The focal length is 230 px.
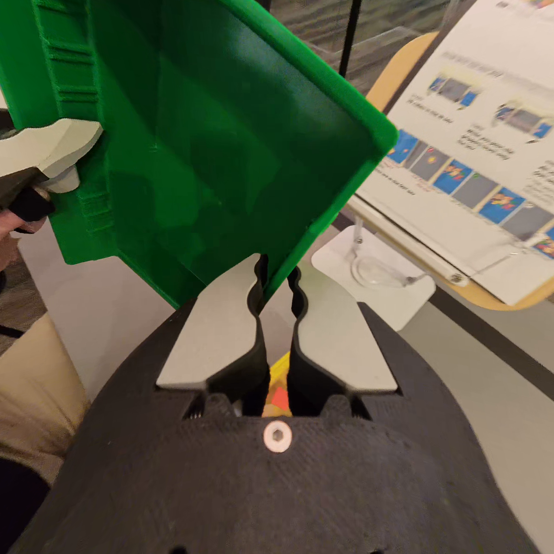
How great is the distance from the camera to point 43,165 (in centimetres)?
15.7

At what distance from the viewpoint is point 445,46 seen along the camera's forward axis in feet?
0.978

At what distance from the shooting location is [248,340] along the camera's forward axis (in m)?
0.075

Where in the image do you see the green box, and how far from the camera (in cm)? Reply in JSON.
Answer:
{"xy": [215, 144], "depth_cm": 18.6}

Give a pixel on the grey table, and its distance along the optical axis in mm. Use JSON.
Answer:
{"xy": [479, 404], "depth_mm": 381}

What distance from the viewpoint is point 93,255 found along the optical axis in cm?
24.6

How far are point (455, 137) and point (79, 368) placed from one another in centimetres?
66.6

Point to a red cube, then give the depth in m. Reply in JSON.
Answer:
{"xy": [279, 400], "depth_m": 0.360}

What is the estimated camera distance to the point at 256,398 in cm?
35.9

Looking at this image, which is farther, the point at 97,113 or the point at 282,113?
the point at 97,113

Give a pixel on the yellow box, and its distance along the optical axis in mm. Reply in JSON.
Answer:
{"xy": [278, 368], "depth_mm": 349}

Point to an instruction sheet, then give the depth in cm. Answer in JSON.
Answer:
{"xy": [479, 135], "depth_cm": 28.5}

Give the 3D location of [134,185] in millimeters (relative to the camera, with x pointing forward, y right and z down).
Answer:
(230, -142, -91)

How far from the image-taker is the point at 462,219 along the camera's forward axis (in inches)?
11.77

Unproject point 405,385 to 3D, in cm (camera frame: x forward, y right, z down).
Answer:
(6.4, 3.5, 3.0)

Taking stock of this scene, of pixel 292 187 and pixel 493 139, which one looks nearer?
pixel 292 187

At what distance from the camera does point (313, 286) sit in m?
0.101

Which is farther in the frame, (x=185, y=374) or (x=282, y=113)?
(x=282, y=113)

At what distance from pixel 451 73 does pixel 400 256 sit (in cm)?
31.1

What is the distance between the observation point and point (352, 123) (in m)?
0.130

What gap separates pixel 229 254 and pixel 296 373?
0.587 feet

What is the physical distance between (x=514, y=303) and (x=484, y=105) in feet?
0.792
